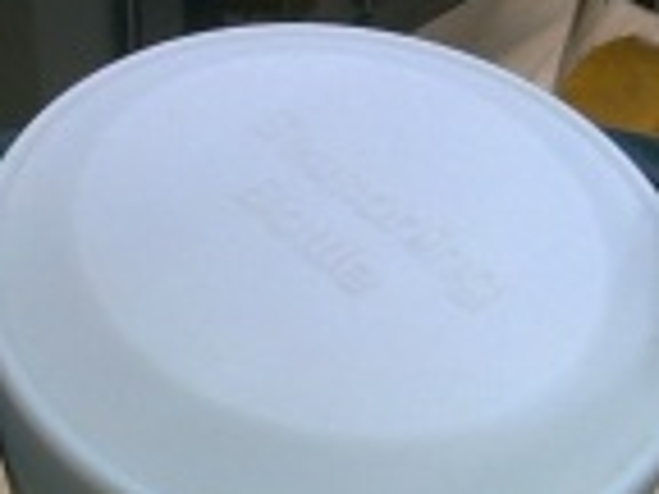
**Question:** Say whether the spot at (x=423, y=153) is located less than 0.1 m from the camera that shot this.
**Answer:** Yes

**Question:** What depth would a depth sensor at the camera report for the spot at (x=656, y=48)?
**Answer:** Roughly 0.291 m

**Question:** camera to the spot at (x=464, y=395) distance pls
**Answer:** Roughly 0.068 m

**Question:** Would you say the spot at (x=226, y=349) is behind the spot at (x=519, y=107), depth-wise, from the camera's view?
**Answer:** No

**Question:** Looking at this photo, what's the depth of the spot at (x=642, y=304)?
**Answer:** Roughly 0.076 m

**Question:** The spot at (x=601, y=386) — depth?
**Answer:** Roughly 0.070 m

